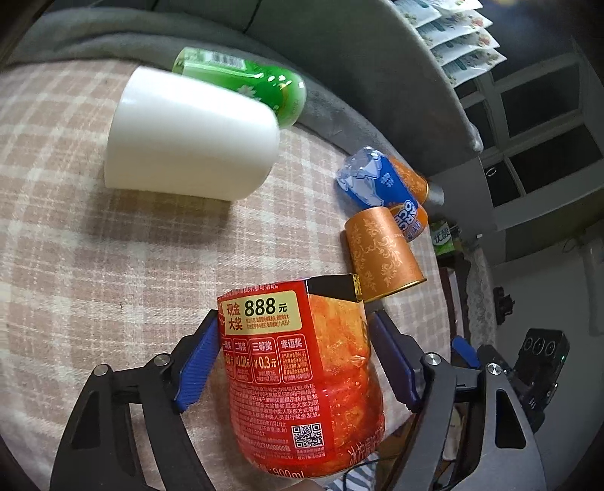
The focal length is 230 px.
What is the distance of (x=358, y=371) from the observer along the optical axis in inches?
3.43

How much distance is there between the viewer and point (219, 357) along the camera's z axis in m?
0.128

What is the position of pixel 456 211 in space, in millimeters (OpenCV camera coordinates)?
(529, -132, 633)

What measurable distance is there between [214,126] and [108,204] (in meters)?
0.084

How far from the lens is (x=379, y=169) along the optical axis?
0.737 feet

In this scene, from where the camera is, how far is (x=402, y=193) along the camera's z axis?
0.800ft

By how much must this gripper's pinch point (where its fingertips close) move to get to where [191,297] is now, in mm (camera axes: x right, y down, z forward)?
(-65, -6, 0)

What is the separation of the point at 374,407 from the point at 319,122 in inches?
11.25

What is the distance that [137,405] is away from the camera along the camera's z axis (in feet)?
0.278

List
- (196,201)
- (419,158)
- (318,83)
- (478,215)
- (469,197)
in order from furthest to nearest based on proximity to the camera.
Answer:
(478,215) > (469,197) > (419,158) > (318,83) > (196,201)

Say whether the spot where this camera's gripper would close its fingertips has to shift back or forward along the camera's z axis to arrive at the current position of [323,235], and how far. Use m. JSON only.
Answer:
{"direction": "forward", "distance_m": 0.096}

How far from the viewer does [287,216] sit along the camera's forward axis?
7.99 inches

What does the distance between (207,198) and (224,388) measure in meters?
0.130

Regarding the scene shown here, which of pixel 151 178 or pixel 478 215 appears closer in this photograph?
pixel 151 178

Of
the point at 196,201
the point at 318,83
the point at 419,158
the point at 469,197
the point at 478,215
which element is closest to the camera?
the point at 196,201

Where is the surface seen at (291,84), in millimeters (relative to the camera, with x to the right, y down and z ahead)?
(-5, -144, 163)

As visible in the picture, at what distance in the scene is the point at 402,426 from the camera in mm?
224

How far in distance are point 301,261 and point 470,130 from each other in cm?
41.8

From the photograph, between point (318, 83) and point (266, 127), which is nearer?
point (266, 127)

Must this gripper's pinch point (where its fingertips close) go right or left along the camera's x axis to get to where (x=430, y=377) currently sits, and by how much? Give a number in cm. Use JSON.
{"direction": "right", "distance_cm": 4.6}

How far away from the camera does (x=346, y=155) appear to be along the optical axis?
0.304 meters

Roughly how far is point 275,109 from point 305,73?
0.113 meters

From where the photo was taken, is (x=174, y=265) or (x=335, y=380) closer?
(x=335, y=380)

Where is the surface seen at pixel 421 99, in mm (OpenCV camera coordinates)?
(186, -228, 258)

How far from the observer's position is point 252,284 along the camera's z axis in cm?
16.2

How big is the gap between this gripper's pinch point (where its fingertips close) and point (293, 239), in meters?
0.082

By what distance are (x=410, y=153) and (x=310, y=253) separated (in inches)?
13.14
